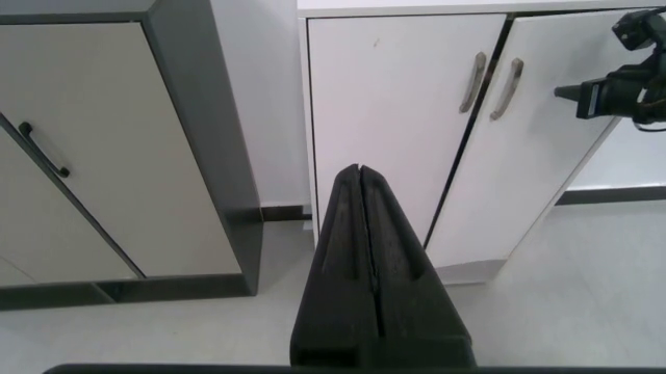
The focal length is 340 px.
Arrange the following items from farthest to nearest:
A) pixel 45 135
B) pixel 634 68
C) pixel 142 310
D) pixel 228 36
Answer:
pixel 142 310 > pixel 228 36 > pixel 45 135 > pixel 634 68

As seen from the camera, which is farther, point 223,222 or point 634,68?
point 223,222

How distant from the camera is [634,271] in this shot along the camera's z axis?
3.558ft

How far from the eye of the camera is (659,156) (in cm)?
112.6

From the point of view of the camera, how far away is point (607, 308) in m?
1.012

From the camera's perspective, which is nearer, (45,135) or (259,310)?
(45,135)

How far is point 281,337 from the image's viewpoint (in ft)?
3.155

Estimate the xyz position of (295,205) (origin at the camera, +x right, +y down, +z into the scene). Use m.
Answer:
(-0.124, 0.046, 1.169)

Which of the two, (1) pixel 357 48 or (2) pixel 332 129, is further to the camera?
(2) pixel 332 129

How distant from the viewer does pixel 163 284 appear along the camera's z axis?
98.2 centimetres

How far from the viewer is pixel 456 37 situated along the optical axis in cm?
45.2

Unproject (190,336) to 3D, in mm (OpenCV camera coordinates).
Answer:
(-397, 409, 962)

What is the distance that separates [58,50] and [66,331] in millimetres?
890

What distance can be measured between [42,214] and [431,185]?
781 mm

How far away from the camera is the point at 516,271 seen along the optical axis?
1.086m

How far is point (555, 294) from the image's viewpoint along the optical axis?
1.038 meters

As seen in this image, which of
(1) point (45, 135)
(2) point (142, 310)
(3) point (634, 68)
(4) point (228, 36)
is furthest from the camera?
(2) point (142, 310)

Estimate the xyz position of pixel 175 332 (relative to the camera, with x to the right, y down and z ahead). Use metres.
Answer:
(-0.444, 0.403, 0.968)

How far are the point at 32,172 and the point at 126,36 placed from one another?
353mm

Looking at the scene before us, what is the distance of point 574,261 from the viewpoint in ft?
3.630

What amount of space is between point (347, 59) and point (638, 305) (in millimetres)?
1182

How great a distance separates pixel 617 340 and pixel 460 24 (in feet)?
3.415

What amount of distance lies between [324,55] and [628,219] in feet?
4.392
